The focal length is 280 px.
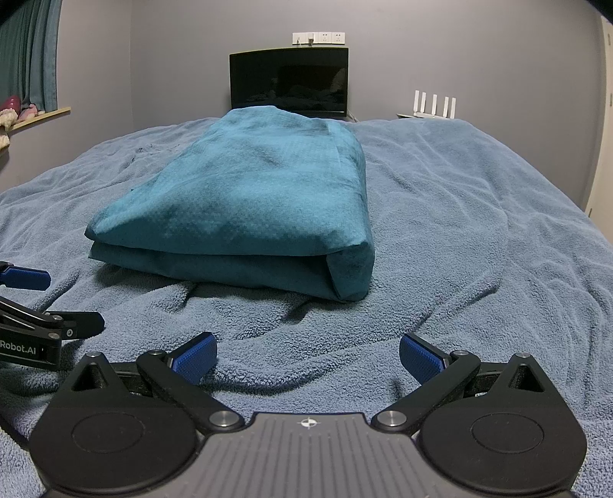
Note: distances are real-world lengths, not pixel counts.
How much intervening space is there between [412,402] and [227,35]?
7.748 ft

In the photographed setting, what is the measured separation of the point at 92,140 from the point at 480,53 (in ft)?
10.120

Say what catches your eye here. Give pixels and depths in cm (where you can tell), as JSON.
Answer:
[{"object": "white router", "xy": [434, 105], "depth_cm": 156.3}, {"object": "dark monitor", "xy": [289, 81], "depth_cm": 156.0}, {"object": "blanket", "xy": [479, 215]}]

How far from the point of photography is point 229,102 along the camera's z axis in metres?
1.820

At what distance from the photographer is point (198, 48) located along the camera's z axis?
1.621 m

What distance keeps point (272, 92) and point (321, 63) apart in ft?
1.222

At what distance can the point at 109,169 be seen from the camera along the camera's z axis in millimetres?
511

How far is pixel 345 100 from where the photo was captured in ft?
5.166

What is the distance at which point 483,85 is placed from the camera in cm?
139.6

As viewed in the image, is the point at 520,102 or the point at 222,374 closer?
the point at 222,374

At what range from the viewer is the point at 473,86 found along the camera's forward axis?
1421mm

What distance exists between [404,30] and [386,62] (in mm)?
285

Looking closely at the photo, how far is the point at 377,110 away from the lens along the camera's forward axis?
1.674m

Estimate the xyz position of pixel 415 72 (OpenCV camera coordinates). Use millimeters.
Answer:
(707, -1275, 1482)

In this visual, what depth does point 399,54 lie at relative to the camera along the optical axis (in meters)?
1.437

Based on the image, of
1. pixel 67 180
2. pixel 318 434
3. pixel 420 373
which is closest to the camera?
pixel 318 434

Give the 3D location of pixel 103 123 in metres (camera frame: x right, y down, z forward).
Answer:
(-1.798, -1.270, 1.843)

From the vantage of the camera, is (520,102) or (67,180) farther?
(520,102)
